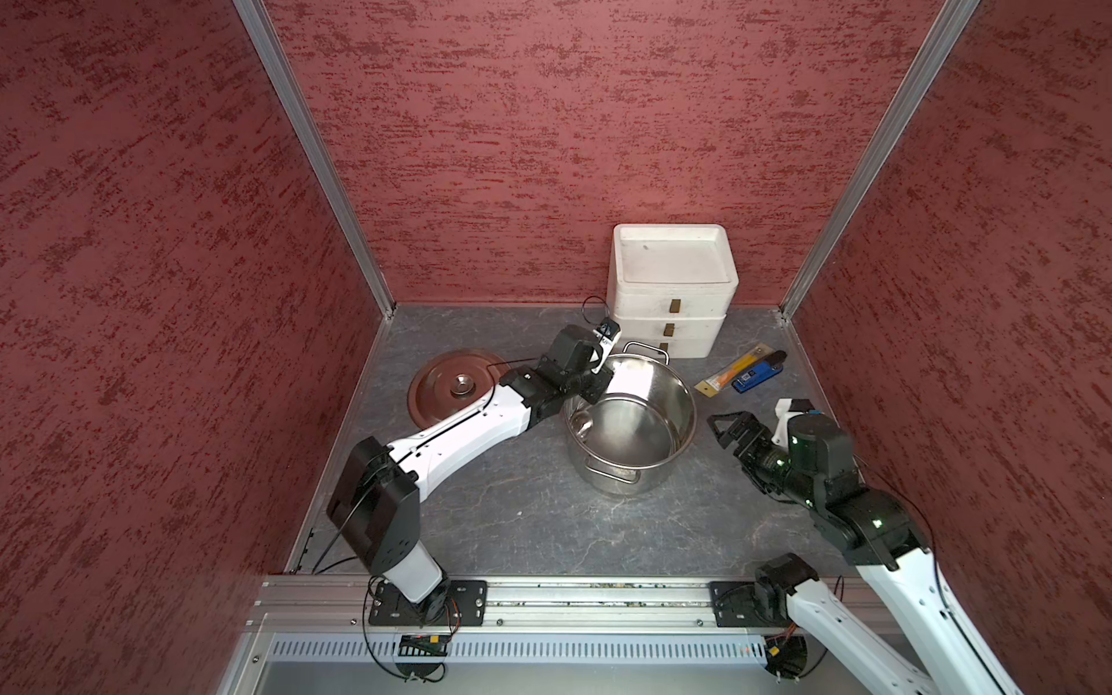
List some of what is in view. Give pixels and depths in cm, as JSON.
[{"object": "blue stapler", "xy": [772, 364], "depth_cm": 108.5}]
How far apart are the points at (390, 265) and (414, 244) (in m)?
0.113
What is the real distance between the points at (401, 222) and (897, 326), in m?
1.151
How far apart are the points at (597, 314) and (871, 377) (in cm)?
68.3
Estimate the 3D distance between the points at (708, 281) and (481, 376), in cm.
58.6
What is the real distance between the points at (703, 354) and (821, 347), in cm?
31.8
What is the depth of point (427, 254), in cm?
113.2
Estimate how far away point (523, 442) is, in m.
0.961
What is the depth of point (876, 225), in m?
0.929
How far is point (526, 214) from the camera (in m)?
1.038
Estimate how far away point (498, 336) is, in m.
1.169
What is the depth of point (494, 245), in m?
1.111
